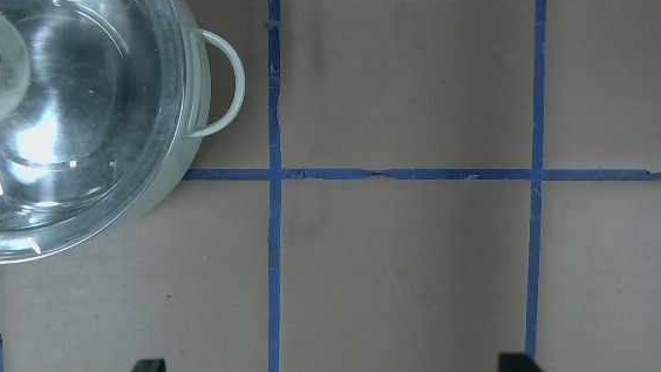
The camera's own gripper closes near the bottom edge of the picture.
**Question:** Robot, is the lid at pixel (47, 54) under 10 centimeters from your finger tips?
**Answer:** No.

